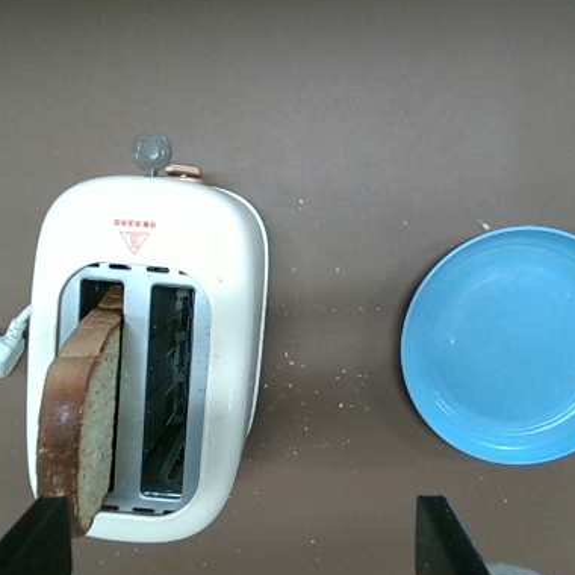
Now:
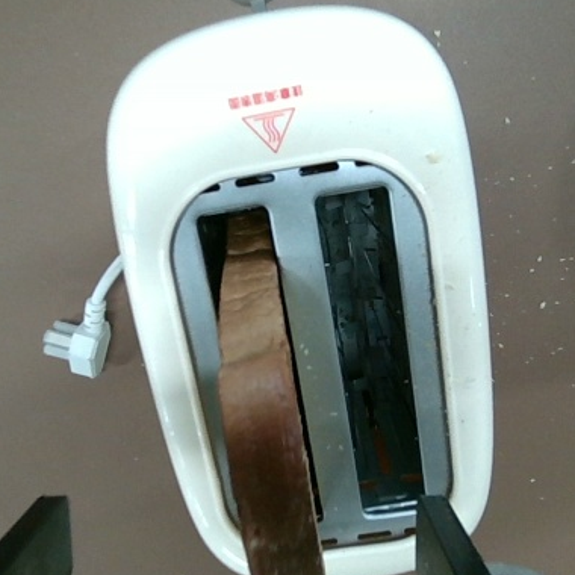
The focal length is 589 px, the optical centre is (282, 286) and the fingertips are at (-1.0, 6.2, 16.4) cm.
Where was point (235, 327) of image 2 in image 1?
[74, 341]
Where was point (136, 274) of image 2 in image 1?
[37, 303]
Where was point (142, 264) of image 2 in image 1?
[41, 298]
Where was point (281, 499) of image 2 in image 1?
[62, 429]
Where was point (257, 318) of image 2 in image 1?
[88, 340]
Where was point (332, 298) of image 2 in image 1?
[150, 347]
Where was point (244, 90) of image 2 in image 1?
[124, 216]
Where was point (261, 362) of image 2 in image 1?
[76, 360]
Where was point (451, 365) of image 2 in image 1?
[208, 404]
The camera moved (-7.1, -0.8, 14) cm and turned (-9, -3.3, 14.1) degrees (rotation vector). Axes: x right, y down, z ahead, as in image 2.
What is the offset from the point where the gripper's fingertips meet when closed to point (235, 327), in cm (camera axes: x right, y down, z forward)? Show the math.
Match in image 1: (74, 341)
Lens distortion: small
With the camera's turn undone = (74, 341) rotated by (9, 3.3, -14.1) degrees = (121, 293)
Disparity in x = 121 - 235 = -114 px
Pixels from centre = 121 - 282 = -161 px
Depth = (focal length * move right - pixels from centre * move ahead) / disparity = (589 * (-7.1) - (-161) * 14) / (-114) = (-4181.9 - (-2254)) / (-114) = -1927.9 / (-114) = 16.9 cm
Right of the camera = (x - centre x) * depth / focal length = (235 - 282) * 16.9 / 589 = -1.3 cm
Down from the camera = (y - centre y) * depth / focal length = (327 - 286) * 16.9 / 589 = 1.2 cm
From the fingertips = (right, down, depth) - fingertips = (-1.3, 1.2, 16.9) - (-1.0, 6.2, 16.4) = (-0.3, -5.0, 0.5) cm
Between the fingers? no
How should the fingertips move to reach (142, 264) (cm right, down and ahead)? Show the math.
Match in image 1: (41, 298)
Lens distortion: small
With the camera's turn undone = (41, 298) rotated by (9, 3.3, -14.1) degrees = (78, 260)
Disparity in x = 78 - 142 = -64 px
Pixels from centre = 78 - 282 = -204 px
Depth = (focal length * move right - pixels from centre * move ahead) / disparity = (589 * (-7.1) - (-204) * 14) / (-64) = (-4181.9 - (-2856)) / (-64) = -1325.9 / (-64) = 20.7 cm
Right of the camera = (x - centre x) * depth / focal length = (142 - 282) * 20.7 / 589 = -4.9 cm
Down from the camera = (y - centre y) * depth / focal length = (264 - 286) * 20.7 / 589 = -0.8 cm
From the fingertips = (right, down, depth) - fingertips = (-4.9, -0.8, 20.7) - (-1.0, 6.2, 16.4) = (-3.9, -7.0, 4.3) cm
Between the fingers? no
